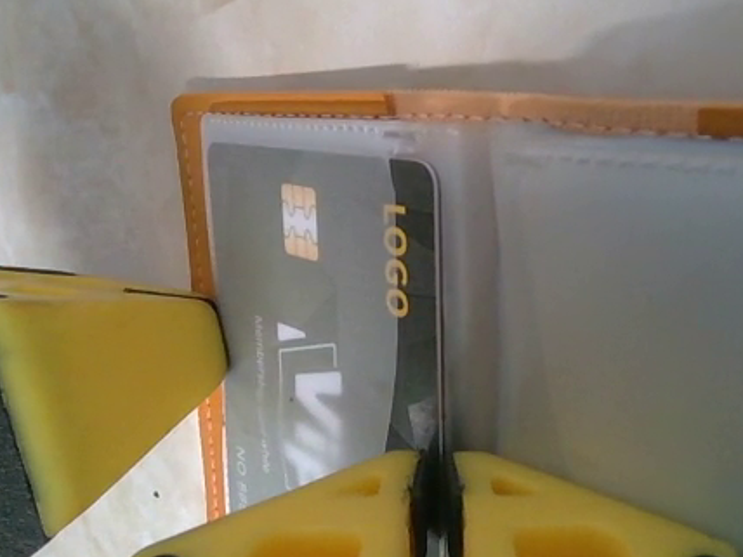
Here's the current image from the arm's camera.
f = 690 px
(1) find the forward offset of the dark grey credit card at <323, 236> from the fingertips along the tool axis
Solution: 2.2 cm.
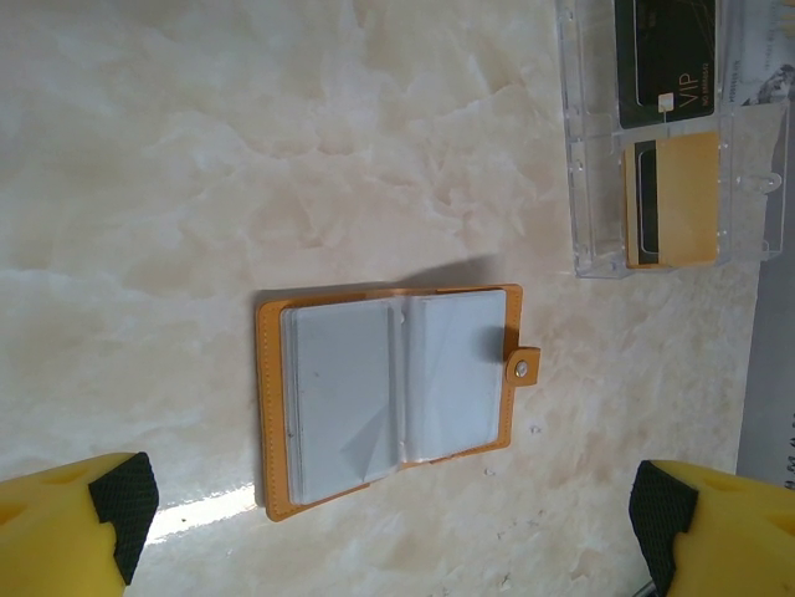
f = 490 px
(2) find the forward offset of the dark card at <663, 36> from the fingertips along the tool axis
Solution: 28.0 cm.
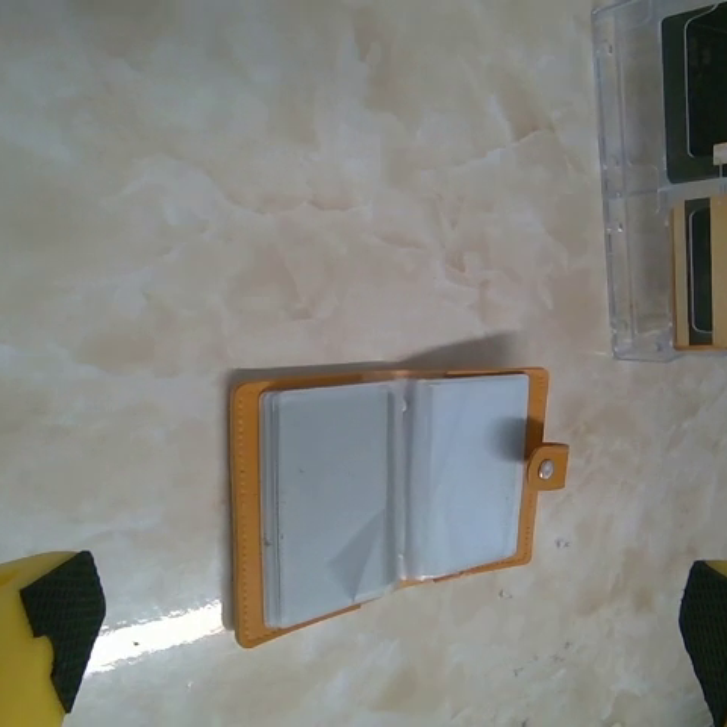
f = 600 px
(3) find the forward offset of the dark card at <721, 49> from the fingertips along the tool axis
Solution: 28.5 cm.
